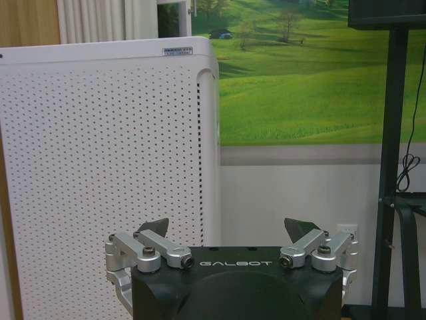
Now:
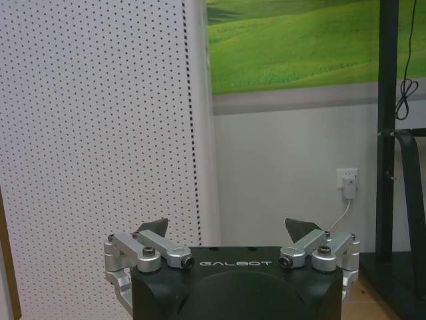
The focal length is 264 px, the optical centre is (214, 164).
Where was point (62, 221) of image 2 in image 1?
[75, 292]
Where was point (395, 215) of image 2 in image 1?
[391, 270]
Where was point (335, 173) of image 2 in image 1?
[335, 227]
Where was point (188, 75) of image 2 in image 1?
[200, 171]
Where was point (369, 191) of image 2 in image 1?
[367, 246]
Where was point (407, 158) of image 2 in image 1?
[405, 233]
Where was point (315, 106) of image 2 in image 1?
[319, 163]
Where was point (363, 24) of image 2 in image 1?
[370, 88]
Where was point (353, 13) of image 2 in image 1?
[361, 77]
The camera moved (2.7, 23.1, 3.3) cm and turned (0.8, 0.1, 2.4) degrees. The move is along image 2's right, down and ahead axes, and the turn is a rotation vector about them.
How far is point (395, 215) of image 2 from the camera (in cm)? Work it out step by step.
In image 1: (391, 270)
Lens distortion: small
Without the rotation = (391, 270) rotated by (-0.8, -0.1, -2.4) degrees = (396, 267)
Shift in y = 267 - 215 = 52 px
Pixels from centre = 267 - 164 = 103 px
Depth = (focal length * move down - pixels from centre * move ahead) / shift = (264 * 23.1 - 103 * 3.3) / 52 = (6098.4 - 339.9) / 52 = 5758.5 / 52 = 110.7 cm
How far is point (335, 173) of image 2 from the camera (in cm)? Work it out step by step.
In image 1: (335, 227)
Lens distortion: small
Without the rotation = (335, 227) rotated by (-0.8, -0.1, -2.4) degrees = (337, 226)
Shift in y = 226 - 173 = 53 px
Pixels from centre = 226 - 164 = 62 px
Depth = (focal length * move down - pixels from centre * move ahead) / shift = (264 * 23.1 - 62 * 3.3) / 53 = (6098.4 - 204.6) / 53 = 5893.8 / 53 = 111.2 cm
